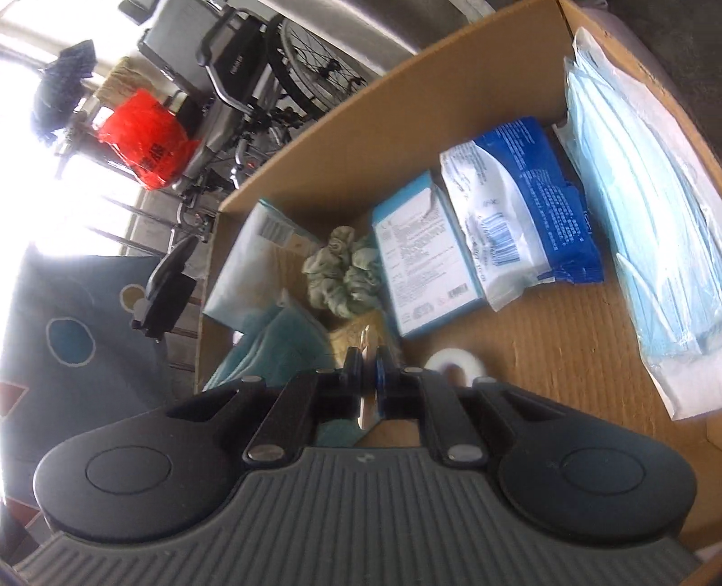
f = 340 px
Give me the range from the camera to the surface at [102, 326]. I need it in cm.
103.9 cm

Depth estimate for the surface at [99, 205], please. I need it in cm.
112.9 cm

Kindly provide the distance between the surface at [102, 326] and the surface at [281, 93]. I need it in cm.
110.5 cm

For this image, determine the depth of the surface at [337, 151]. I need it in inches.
11.2 in

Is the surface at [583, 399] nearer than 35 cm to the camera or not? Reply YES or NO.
YES

